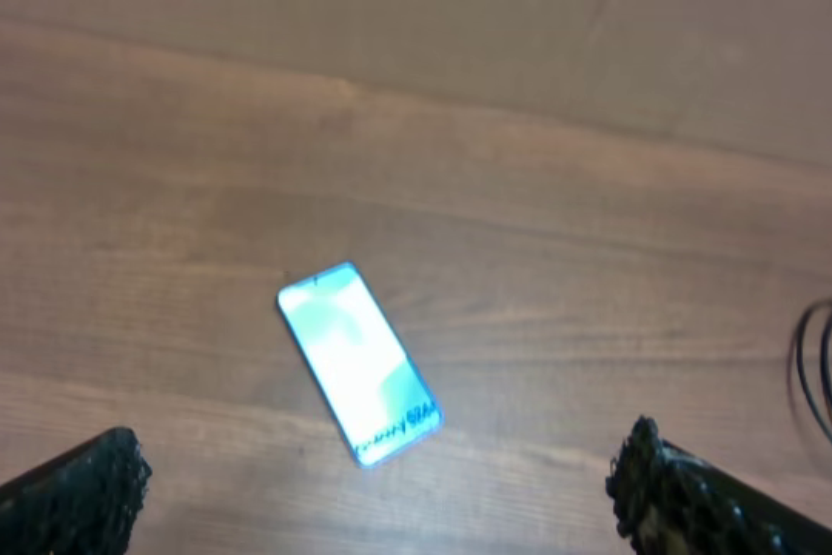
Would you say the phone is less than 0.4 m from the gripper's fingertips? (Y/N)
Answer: Y
